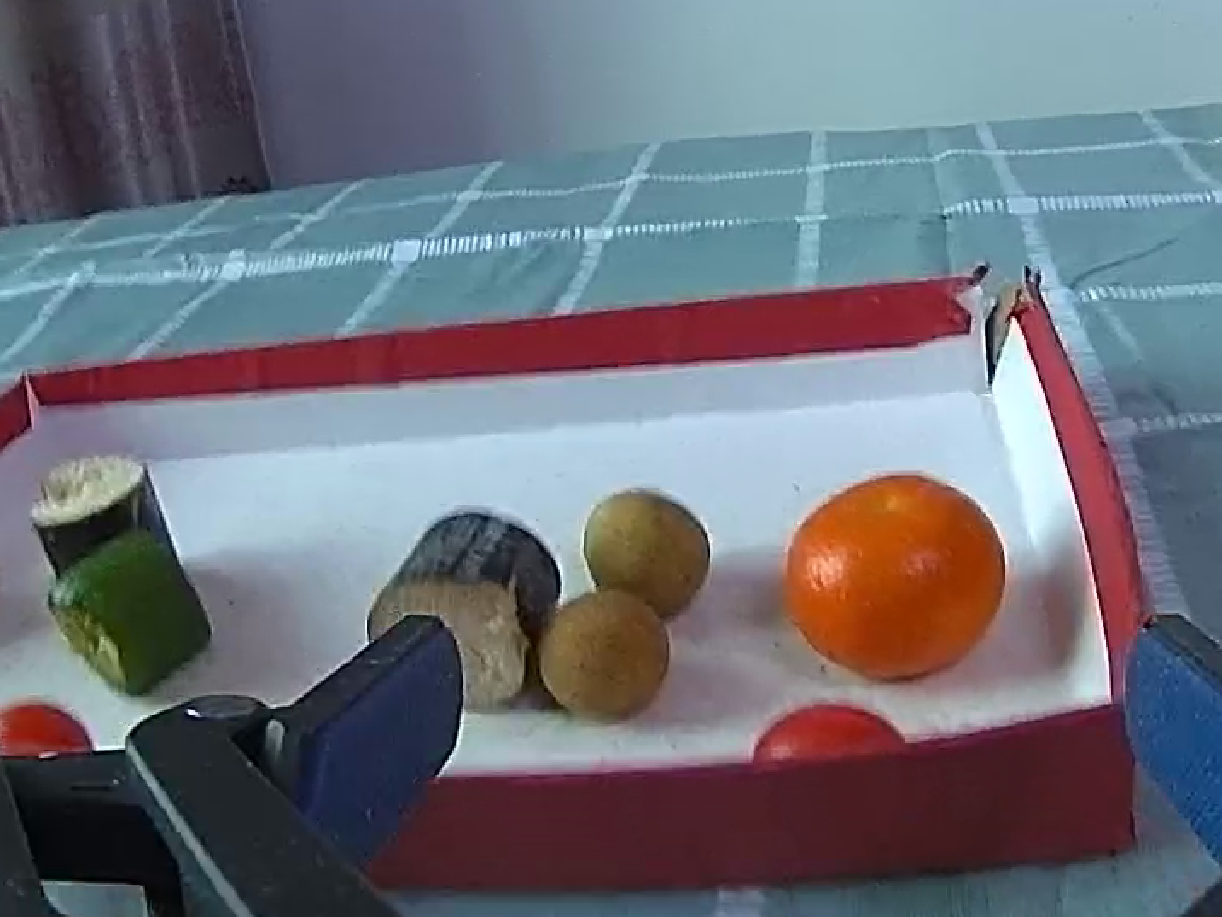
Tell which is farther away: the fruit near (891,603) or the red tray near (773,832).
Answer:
the fruit
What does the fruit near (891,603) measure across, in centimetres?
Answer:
4.4 centimetres
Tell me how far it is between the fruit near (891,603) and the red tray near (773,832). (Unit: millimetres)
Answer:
62 millimetres
